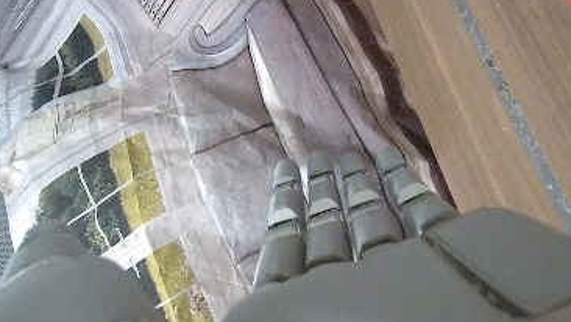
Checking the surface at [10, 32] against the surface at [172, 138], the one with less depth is the surface at [172, 138].
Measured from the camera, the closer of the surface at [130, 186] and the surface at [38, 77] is the surface at [130, 186].
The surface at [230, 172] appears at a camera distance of 0.561 m.
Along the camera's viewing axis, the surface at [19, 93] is 0.769 m out.
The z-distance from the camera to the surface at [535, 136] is 0.262 m.
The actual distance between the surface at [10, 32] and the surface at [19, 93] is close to 0.148 m.
